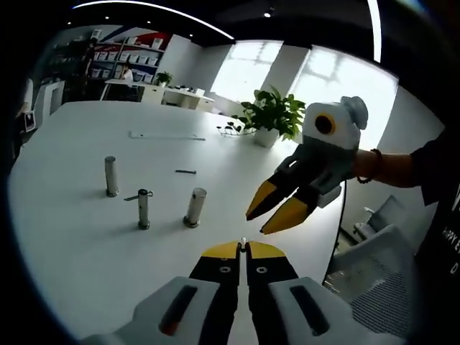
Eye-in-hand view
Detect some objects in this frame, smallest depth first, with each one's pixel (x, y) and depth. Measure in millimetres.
silver metal cylinder: [144, 222]; 173 mm
silver metal cylinder: [191, 219]; 217 mm
green potted plant: [272, 116]; 772 mm
white desk: [152, 94]; 2188 mm
green potted plant: [163, 79]; 2494 mm

